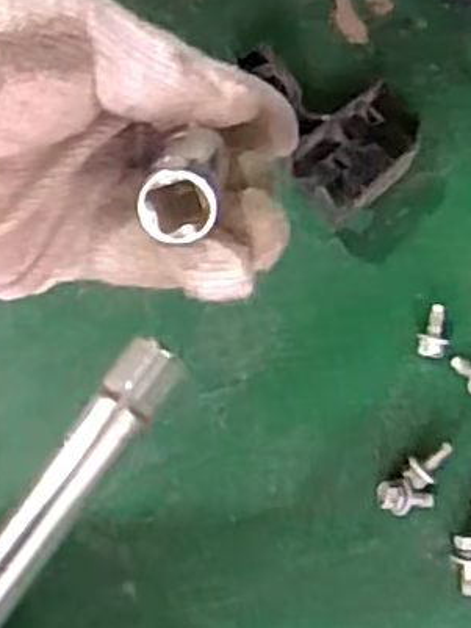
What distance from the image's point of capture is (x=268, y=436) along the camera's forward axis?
0.483 meters

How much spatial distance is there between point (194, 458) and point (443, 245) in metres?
0.182

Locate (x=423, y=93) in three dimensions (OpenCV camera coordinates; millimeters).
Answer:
(117, -137, 563)

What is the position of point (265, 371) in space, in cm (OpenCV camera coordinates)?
(1.6, 3.0, 49.7)

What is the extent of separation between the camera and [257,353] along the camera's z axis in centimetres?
50.1

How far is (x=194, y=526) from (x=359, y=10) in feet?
1.098

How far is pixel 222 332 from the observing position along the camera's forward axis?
50.5cm

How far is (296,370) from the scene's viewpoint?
0.497 m

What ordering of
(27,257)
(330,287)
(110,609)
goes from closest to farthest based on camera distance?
(27,257)
(110,609)
(330,287)

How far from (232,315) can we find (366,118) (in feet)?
0.475

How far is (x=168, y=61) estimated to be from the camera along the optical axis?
0.861 ft

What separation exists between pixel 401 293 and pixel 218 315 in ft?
0.332

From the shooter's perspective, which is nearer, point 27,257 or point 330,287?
point 27,257

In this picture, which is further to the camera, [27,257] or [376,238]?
[376,238]

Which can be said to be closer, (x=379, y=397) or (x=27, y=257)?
(x=27, y=257)

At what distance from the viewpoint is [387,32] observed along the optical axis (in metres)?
0.579

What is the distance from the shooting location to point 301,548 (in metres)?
0.462

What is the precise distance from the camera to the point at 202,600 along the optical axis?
45.4 centimetres

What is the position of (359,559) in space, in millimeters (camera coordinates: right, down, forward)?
(60, 118, 459)

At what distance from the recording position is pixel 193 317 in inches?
19.97

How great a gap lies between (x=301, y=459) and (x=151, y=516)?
79mm

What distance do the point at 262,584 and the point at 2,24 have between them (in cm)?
31.2

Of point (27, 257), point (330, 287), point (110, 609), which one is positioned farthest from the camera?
point (330, 287)
